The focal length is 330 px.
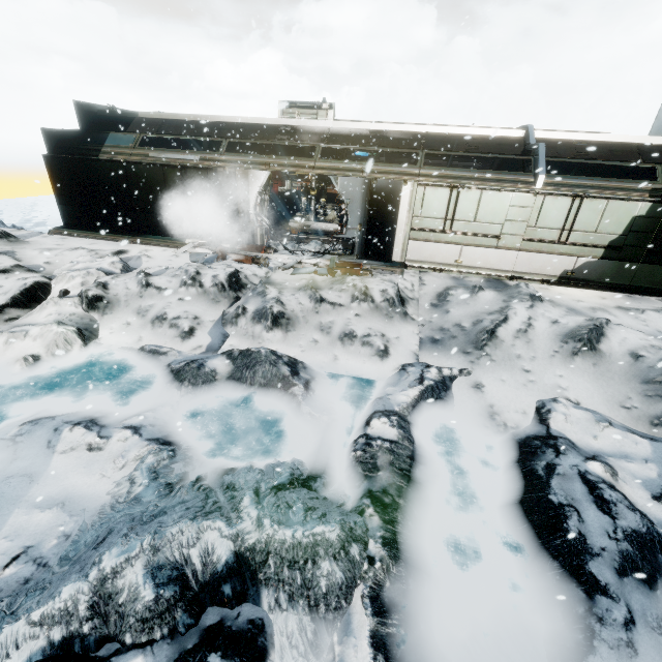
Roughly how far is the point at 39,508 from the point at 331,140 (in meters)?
13.3

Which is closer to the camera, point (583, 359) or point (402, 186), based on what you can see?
point (583, 359)

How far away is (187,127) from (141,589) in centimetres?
1570

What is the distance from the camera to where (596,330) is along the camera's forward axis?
26.2 feet

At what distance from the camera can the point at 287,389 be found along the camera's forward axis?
22.6ft

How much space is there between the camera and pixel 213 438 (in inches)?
238

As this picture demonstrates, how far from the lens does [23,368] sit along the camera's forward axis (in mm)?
7098

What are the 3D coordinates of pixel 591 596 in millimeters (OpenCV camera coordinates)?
(3013, 3073, 3834)

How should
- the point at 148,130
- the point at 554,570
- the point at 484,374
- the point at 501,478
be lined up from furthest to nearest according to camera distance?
the point at 148,130 → the point at 484,374 → the point at 501,478 → the point at 554,570

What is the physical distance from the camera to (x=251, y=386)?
22.8ft

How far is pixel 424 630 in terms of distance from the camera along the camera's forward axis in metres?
3.65

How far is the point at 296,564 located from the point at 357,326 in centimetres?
569

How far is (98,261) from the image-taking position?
1031cm

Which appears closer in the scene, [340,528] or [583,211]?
[340,528]

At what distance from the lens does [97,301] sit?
8.76m

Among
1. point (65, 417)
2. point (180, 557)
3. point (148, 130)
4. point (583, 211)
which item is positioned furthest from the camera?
point (148, 130)

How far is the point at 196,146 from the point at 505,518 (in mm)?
21100

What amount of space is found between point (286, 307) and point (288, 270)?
9.92 ft

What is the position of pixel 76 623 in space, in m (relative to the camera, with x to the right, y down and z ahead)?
(-2.42, 2.77, 3.14)

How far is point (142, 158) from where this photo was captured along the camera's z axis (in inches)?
493

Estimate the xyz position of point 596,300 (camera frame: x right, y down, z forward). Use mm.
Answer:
(8304, -955, 10359)

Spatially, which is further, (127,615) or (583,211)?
(583,211)

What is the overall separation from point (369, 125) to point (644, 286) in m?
11.1
